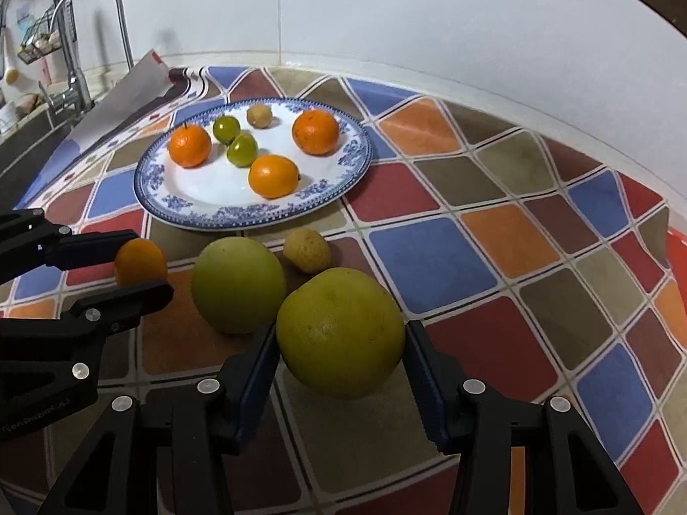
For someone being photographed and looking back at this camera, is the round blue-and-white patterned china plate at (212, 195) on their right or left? right
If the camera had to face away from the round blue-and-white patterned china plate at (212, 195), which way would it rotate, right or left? right
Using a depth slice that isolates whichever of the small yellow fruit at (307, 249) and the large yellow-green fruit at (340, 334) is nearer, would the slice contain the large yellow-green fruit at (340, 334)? yes
